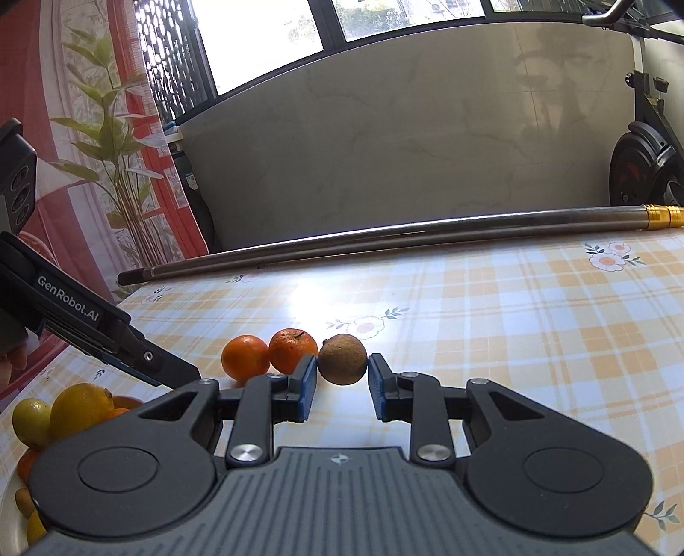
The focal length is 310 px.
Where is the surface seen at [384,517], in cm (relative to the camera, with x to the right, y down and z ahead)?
(0.7, 3.6, 3.9)

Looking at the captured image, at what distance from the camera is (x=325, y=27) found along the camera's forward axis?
1.141m

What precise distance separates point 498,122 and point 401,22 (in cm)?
63.1

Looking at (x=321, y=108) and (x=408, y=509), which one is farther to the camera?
(x=321, y=108)

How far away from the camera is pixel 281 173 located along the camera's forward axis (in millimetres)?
1453

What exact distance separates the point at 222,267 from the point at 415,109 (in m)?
1.044

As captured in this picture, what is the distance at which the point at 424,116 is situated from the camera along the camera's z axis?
1122 millimetres

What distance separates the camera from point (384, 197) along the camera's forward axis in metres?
1.355

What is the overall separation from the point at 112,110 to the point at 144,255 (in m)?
0.487

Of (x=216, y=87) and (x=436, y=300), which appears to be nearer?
(x=436, y=300)

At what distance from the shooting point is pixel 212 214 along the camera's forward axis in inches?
66.99

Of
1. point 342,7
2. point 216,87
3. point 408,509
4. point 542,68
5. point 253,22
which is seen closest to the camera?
point 408,509

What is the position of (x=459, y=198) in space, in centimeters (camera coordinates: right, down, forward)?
(50.6, -35.2, 124.5)

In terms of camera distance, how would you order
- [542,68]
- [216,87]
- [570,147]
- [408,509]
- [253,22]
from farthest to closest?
[216,87] > [253,22] > [570,147] > [542,68] > [408,509]

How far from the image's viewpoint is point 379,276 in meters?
0.326

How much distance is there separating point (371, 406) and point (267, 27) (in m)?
1.760

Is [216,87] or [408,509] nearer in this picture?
[408,509]

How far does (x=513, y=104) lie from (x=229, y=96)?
4.459 ft

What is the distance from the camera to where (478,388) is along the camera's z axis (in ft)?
0.270

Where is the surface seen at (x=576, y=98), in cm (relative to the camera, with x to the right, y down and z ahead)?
(94.4, -73.1, 84.3)

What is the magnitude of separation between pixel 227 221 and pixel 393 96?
1.100 metres

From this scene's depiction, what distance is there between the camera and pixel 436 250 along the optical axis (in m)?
0.343

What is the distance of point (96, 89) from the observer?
62.6cm
